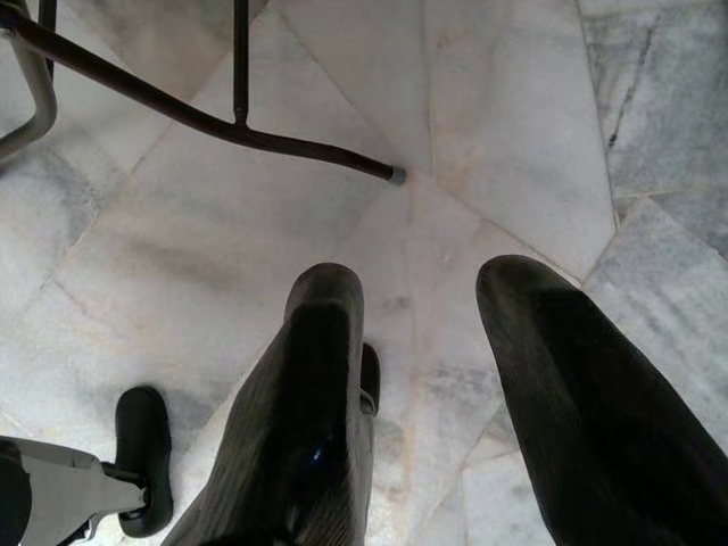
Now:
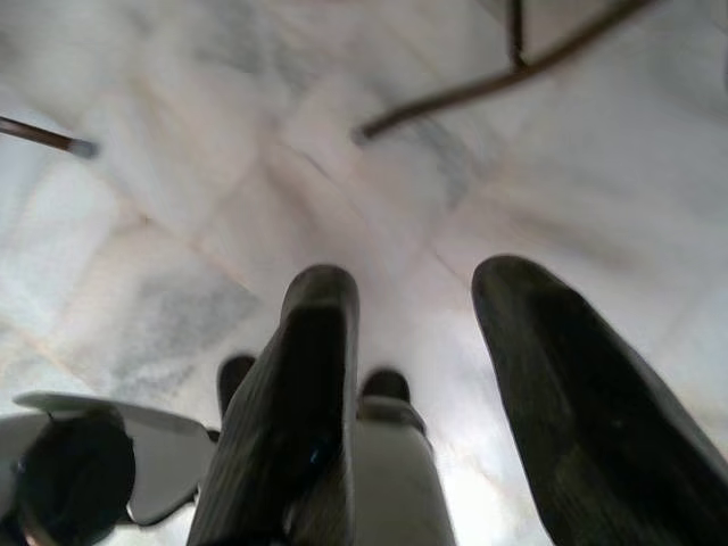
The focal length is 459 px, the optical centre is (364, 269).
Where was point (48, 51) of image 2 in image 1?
hidden
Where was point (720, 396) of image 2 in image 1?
out of view
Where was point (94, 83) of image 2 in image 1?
hidden
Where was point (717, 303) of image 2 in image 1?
out of view
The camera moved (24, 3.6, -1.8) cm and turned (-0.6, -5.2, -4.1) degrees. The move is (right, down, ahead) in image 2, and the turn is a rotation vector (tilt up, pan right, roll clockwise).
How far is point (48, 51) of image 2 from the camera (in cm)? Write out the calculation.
In image 1: hidden, so can't triangulate
Depth ≈ 83.3 cm
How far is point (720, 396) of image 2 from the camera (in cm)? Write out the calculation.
In image 1: out of view, so can't triangulate
Depth ≈ 60.1 cm
